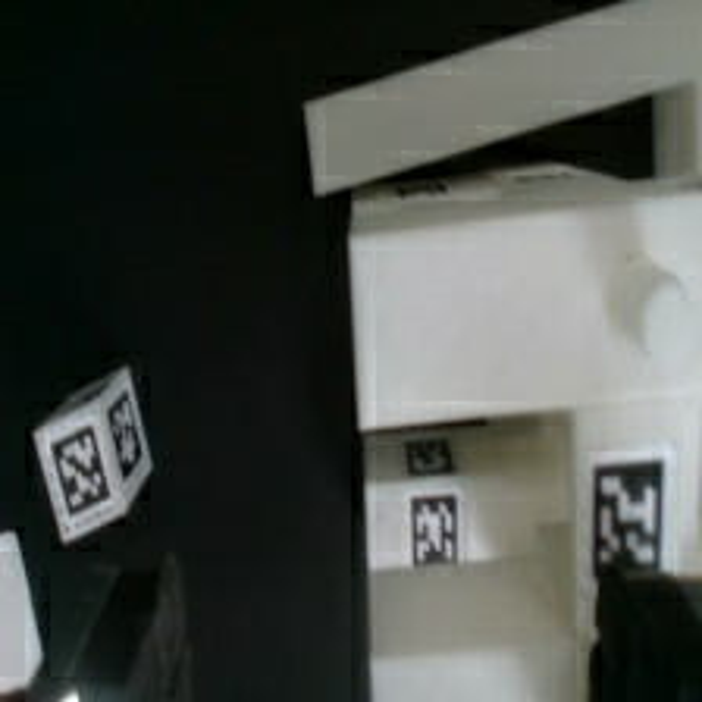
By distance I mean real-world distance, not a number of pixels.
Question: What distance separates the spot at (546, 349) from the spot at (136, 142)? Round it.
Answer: approx 19 cm

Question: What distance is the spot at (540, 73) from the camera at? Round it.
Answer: Depth: 19 cm.

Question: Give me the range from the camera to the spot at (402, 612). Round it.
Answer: 16 cm from the camera.

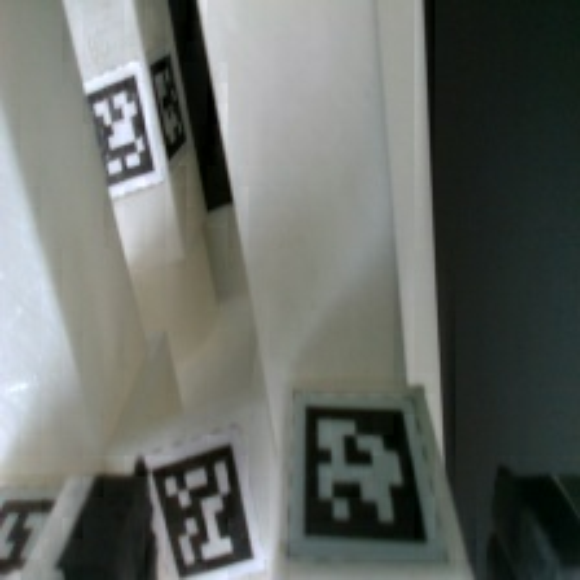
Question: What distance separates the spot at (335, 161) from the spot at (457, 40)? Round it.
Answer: approx 11 cm

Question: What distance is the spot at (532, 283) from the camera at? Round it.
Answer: Depth: 19 cm.

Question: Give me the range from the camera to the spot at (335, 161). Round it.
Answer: 8 cm from the camera.

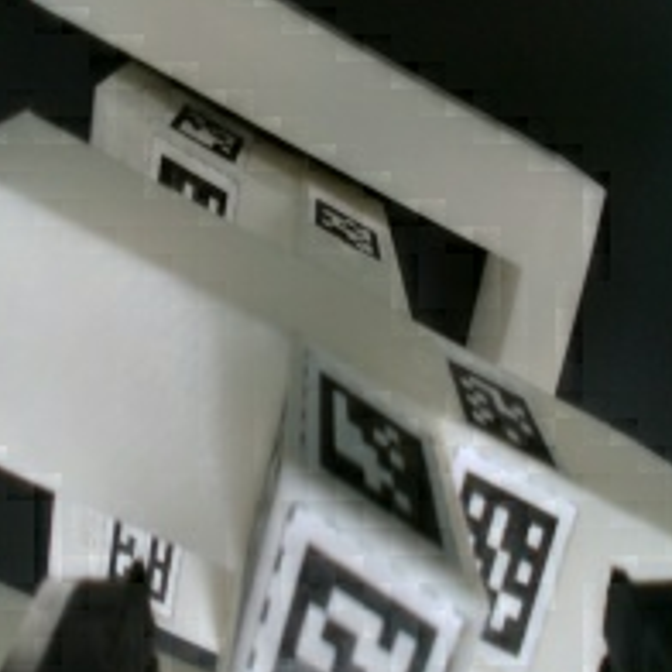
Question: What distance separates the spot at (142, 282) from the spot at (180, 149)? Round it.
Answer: approx 7 cm

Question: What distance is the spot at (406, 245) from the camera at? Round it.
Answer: Depth: 20 cm.

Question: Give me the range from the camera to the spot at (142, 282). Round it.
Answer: 10 cm from the camera.

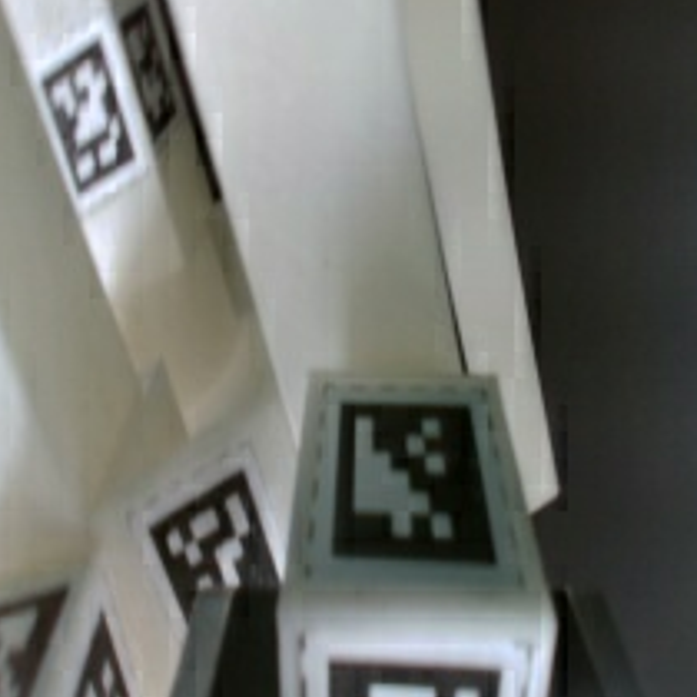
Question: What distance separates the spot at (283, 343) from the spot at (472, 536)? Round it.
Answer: approx 4 cm

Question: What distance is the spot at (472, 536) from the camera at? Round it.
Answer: Depth: 7 cm.

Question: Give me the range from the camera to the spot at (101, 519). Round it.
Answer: 10 cm from the camera.

